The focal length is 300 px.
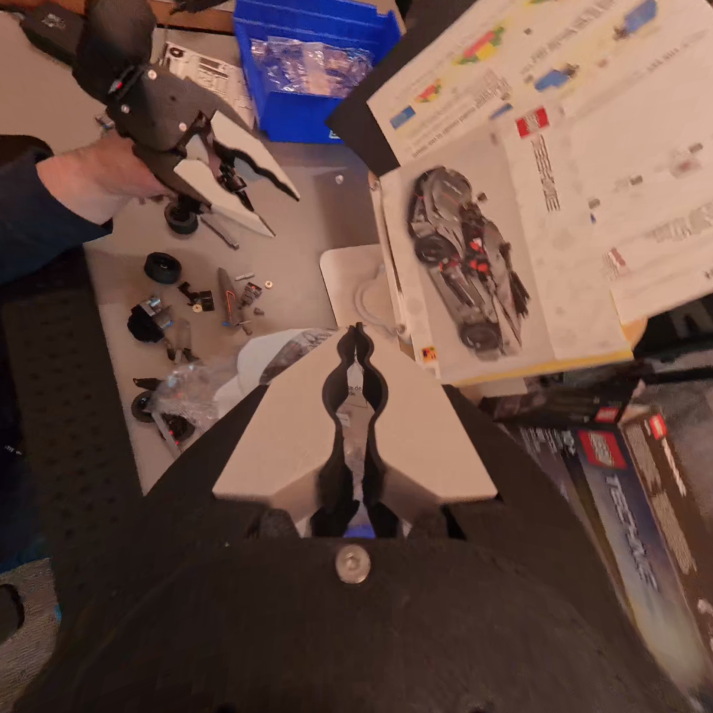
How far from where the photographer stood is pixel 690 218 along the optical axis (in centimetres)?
26.4

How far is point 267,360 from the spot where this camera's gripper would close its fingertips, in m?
0.064

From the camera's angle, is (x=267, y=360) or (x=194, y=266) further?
(x=194, y=266)

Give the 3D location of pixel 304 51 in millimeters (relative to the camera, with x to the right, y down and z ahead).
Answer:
(-99, -585, 573)

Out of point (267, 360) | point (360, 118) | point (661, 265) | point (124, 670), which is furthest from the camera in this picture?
point (360, 118)

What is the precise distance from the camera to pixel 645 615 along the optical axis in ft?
1.093

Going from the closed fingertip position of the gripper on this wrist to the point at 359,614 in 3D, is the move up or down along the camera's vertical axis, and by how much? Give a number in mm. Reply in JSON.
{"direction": "down", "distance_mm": 53}

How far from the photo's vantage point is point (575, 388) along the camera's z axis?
41.1cm

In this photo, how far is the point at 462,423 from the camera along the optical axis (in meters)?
0.082

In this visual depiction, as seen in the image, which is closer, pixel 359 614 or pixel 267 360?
pixel 359 614

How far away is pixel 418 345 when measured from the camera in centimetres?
35.4

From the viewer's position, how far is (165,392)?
408 millimetres

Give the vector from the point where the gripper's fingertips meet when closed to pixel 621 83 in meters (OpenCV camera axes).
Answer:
(0.255, -0.249, 0.137)

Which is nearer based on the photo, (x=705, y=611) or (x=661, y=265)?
(x=661, y=265)

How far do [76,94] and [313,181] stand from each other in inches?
14.88

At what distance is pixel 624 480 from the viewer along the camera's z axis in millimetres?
325

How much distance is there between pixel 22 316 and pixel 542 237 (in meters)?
0.614

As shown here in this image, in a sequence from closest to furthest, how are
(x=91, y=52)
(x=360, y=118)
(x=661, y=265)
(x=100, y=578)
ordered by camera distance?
(x=91, y=52)
(x=661, y=265)
(x=100, y=578)
(x=360, y=118)

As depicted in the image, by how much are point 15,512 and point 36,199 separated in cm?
44.2

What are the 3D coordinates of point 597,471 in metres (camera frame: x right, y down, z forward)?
(0.281, 0.135, 0.349)

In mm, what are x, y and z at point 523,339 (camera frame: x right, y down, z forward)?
(169, -17, 304)

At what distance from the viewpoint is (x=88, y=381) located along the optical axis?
1.255 feet

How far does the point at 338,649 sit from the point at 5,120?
0.741 m

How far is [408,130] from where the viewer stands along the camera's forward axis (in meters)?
0.390

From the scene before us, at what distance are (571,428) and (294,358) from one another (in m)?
0.367

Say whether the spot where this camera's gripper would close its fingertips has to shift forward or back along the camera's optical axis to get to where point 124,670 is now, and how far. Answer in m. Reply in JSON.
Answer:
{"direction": "back", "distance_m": 0.114}

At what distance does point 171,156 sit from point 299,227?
0.279 m
